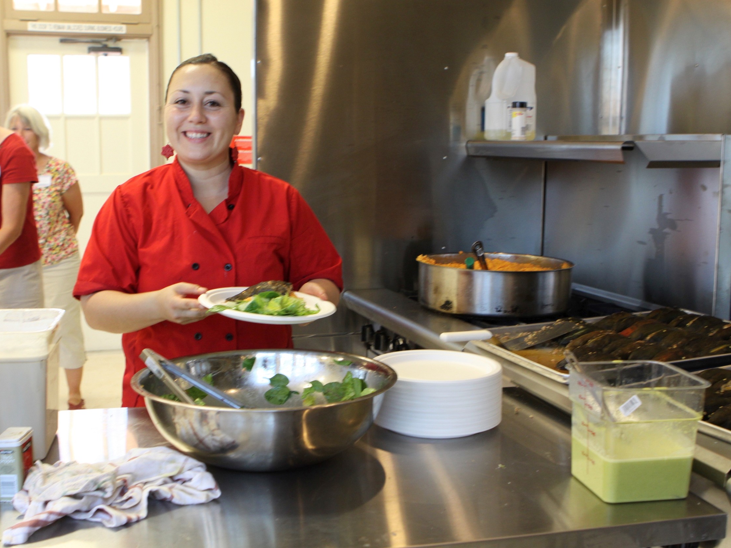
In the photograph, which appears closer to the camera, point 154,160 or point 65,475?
point 65,475

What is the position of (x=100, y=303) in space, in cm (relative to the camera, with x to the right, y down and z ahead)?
(-61, 7, 171)

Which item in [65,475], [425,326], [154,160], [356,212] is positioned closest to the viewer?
[65,475]

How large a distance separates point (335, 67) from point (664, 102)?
1.19 m

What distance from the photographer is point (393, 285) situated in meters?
2.91

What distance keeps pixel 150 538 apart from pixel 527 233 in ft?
7.59

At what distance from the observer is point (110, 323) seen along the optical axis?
1707 mm

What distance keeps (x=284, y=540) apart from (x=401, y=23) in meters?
2.22

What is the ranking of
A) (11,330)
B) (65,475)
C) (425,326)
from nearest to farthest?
(65,475)
(11,330)
(425,326)

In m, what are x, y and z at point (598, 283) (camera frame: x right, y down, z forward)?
(0.86, 0.04, 2.76)

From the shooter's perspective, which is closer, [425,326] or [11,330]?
[11,330]

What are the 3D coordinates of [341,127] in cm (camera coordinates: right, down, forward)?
(-9, -55, 278)

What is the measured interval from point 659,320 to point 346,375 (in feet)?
3.54

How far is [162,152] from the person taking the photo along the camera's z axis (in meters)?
1.92

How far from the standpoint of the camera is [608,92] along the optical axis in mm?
2958

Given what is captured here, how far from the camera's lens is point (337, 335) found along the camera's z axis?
2.86 meters

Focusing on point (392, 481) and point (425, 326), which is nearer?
point (392, 481)

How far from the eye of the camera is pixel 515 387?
5.86 feet

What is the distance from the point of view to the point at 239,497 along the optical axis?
3.74 feet

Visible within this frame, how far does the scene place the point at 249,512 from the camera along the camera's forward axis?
1090mm

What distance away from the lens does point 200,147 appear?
1.78 meters

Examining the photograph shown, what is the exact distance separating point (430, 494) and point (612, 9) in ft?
7.89

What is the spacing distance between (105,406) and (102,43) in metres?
2.57
